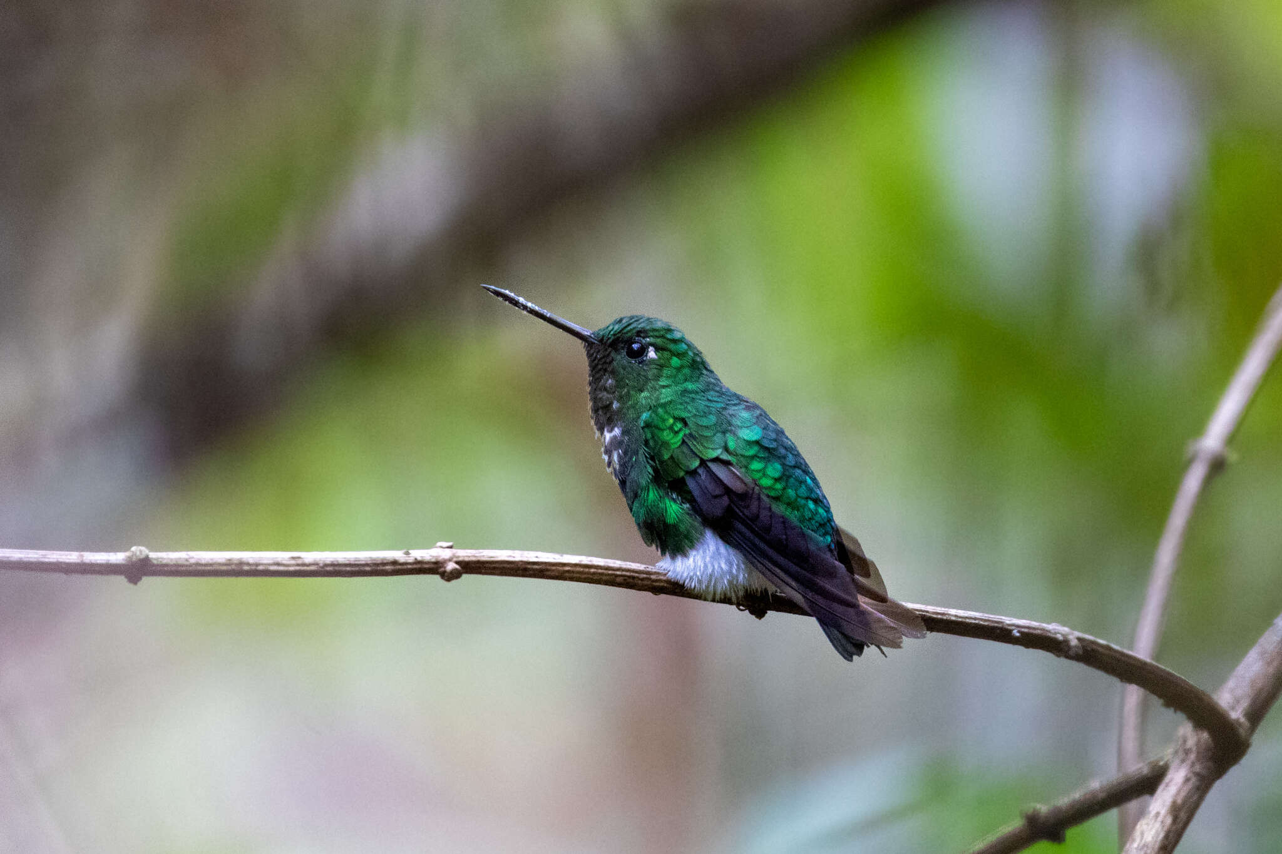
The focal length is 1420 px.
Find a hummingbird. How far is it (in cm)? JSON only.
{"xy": [723, 484], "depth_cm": 23.3}
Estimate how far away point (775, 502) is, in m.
0.227
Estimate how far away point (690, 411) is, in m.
0.250
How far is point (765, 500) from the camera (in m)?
0.227
